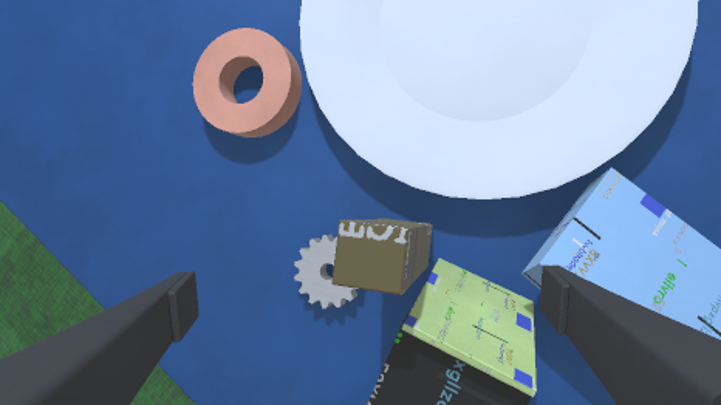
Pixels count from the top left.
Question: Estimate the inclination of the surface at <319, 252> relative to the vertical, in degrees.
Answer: 90°

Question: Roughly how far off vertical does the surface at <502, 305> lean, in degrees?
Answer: 16°

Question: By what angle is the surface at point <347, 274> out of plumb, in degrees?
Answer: 90°

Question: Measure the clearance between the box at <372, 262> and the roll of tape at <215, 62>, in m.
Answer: 0.095 meters

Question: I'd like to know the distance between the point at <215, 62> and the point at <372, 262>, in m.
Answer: 0.194 meters

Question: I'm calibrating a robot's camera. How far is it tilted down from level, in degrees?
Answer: 76°

